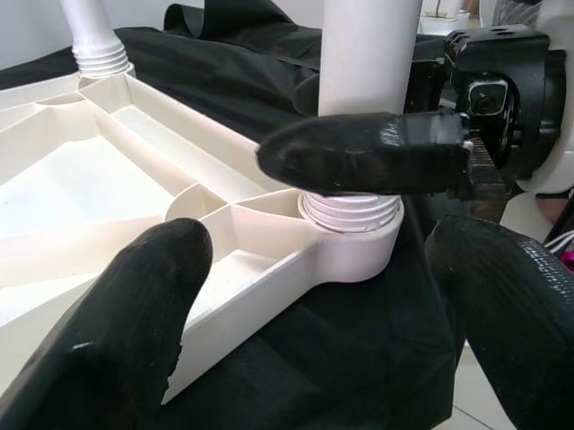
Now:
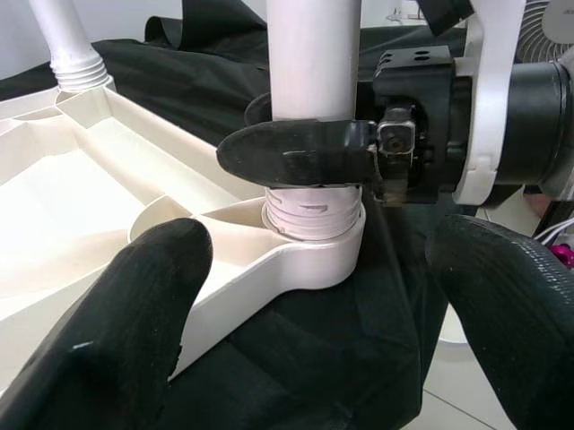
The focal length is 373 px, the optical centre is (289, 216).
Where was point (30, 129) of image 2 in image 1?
[53, 114]
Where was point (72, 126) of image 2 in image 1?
[94, 112]
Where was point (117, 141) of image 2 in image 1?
[139, 128]
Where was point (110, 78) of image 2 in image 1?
[131, 65]
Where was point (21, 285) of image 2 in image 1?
[46, 270]
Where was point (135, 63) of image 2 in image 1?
[155, 51]
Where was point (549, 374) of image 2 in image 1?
on the gripper
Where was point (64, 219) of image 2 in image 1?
[87, 205]
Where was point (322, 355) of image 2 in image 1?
[354, 352]
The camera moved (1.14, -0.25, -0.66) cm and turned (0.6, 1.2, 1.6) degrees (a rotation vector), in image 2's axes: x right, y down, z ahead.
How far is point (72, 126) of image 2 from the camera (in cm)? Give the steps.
Match in image 1: (94, 112)
Lens distortion: small
Without the rotation = (94, 112) rotated by (-0.6, -1.2, -1.6) degrees = (82, 121)
Shift in x = 82 - 72 = 10 px
Pixels from centre = 82 - 289 = -207 px
Depth = (focal length × move right - pixels from centre × move ahead) / shift = (373 × 1.14 - (-207) × (-0.66)) / 10 = (425.22 - 136.62) / 10 = 288.6 / 10 = 28.9 cm
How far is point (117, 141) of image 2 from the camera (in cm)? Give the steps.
Match in image 1: (139, 128)
Lens distortion: small
Without the rotation = (139, 128) rotated by (-0.6, -1.2, -1.6) degrees = (128, 136)
Shift in x = 128 - 117 = 11 px
Pixels from centre = 128 - 289 = -161 px
Depth = (focal length × move right - pixels from centre × move ahead) / shift = (373 × 1.14 - (-161) × (-0.66)) / 11 = (425.22 - 106.26) / 11 = 318.96 / 11 = 29.0 cm
